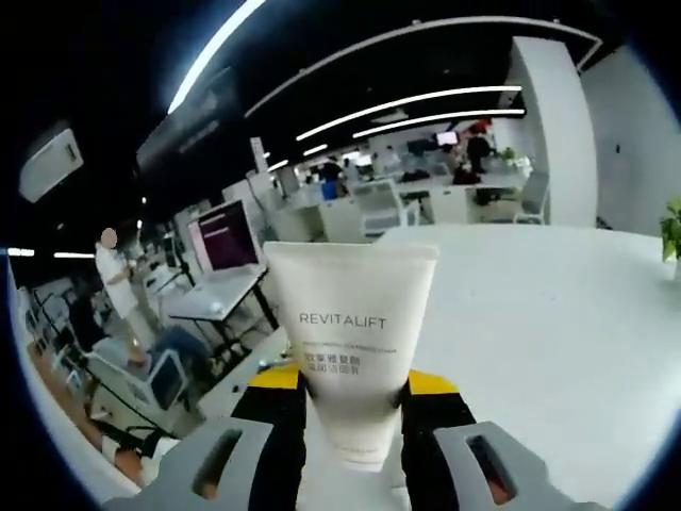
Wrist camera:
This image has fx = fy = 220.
Question: closest to cam between the monitor at pixel (221,236) and the surface at (255,384)?
(A) the surface at (255,384)
(B) the monitor at pixel (221,236)
Answer: (A)

Question: What's the camera depth reading for the surface at (420,117)?
(A) 5.75 m
(B) 3.45 m
Answer: (B)

Question: Distance of the surface at (494,154) from the lens?
(A) 4.30 m
(B) 2.93 m
Answer: (B)

Question: how far away is the surface at (513,120) from the camera in this shot
(A) 1.46 m
(B) 2.94 m
Answer: (B)

Question: Could you work out the distance between the surface at (461,230) and the monitor at pixel (221,236)?
(A) 1.00 m
(B) 0.48 m
(C) 0.23 m
Answer: (A)

Question: Estimate the distance between the camera and the surface at (265,178).
(A) 13.79 m
(B) 7.30 m
(C) 26.05 m
(D) 3.86 m
Answer: (D)

Question: Using depth, how far is the surface at (494,154) from the surface at (420,117)?
(A) 2.69 m
(B) 4.72 m
(C) 1.53 m
(D) 8.30 m
Answer: (C)

